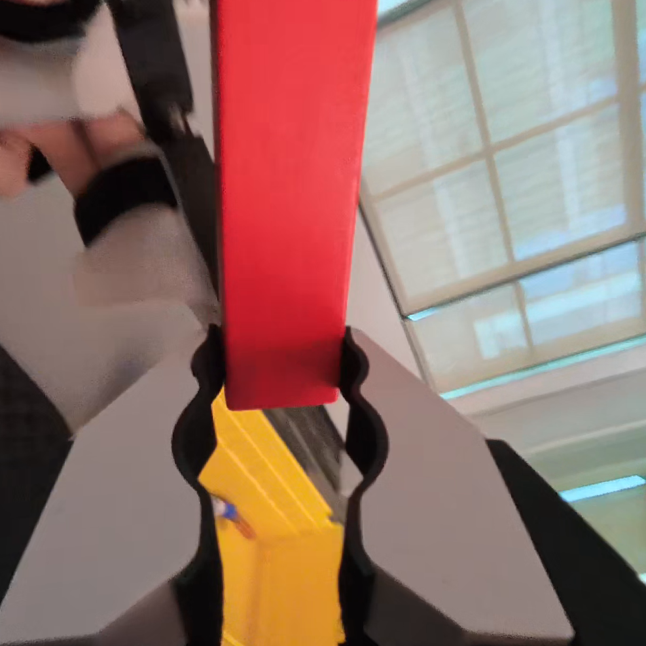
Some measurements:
what depth is the yellow bin at (273, 562) at
A) 0.962 m B) 0.593 m C) 0.366 m D) 1.558 m
B
The red block at (292, 169) — depth?
A) 0.172 m B) 0.108 m
B
Estimate depth: pixel (632, 133).
A) 1.404 m B) 2.831 m C) 0.696 m
B
Estimate, in the real 3D scene, the distance from the red block at (292, 169) to pixel (379, 492).
A) 0.064 m B) 0.034 m
A
How far does the camera sit from pixel (98, 569)?
A) 0.166 m B) 0.066 m C) 0.105 m
B
Find the distance between pixel (516, 254) and the camera.
A) 1.944 m B) 5.172 m C) 8.438 m D) 3.171 m
D
How far away from the viewer does pixel (458, 523) sit?
A) 0.076 m B) 0.040 m
A
